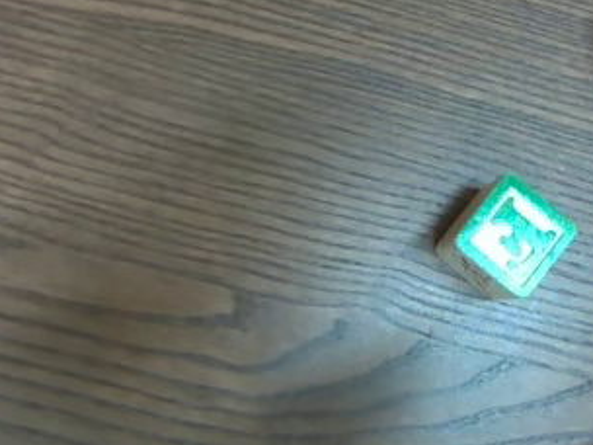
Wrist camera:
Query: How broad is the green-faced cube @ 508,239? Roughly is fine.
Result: Roughly 3 cm
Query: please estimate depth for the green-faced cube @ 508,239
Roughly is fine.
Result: Roughly 20 cm
